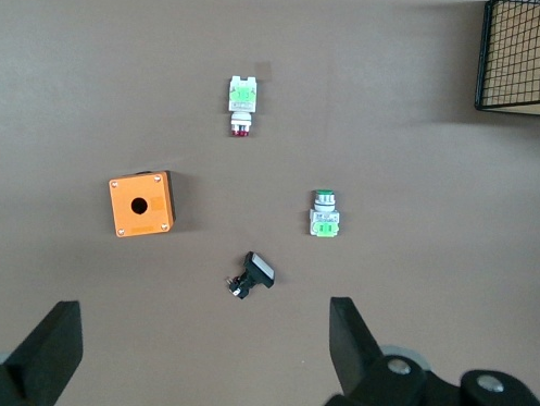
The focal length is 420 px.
The camera is separated from the orange box @ <140, 196> by 554mm.
A grasp on the orange box @ <140, 196> requires a jaw opening of about 80mm.
